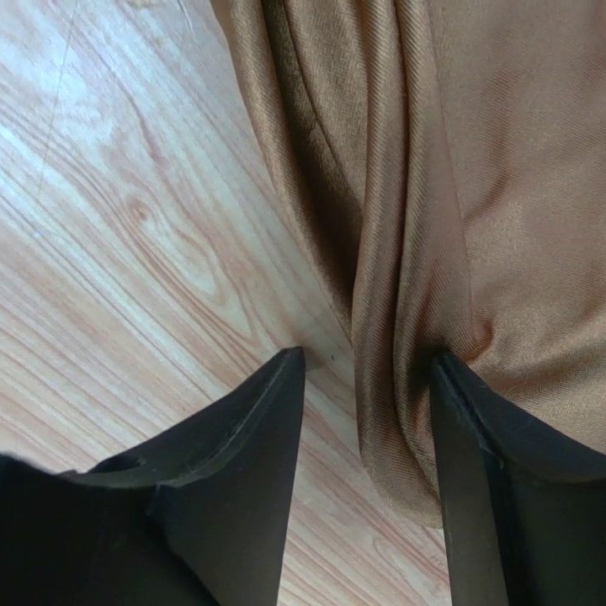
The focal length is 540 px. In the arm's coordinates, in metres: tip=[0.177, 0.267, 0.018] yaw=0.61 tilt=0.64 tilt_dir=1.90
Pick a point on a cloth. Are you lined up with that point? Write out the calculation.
Cloth: at (592, 179)
Where the gripper would land if lowered vertically: (363, 363)
Error right in the image ≈ 0.066 m
Error up in the image ≈ 0.048 m
Image right, in the arm's axes = (cos(yaw), sin(yaw)) = (cos(0.61), sin(0.61)) = (0.820, 0.573)
Image up, in the arm's axes = (-sin(yaw), cos(yaw)) = (-0.573, 0.820)
Move = error right × image right + error up × image up = 0.066 × (0.820, 0.573) + 0.048 × (-0.573, 0.820) = (0.027, 0.077) m
New position = tip + move = (0.177, 0.267) + (0.027, 0.077) = (0.204, 0.344) m
Distance to move = √(0.027² + 0.077²) = 0.082 m
Lined up (within 0.02 m)? 0.082 ≥ 0.02, so no
